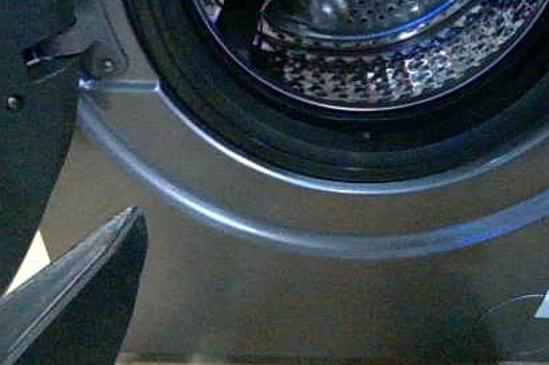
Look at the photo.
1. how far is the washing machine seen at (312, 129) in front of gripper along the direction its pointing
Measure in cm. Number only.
35.3
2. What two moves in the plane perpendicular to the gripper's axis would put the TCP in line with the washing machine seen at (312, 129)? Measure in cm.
left: 0.7, then down: 18.5
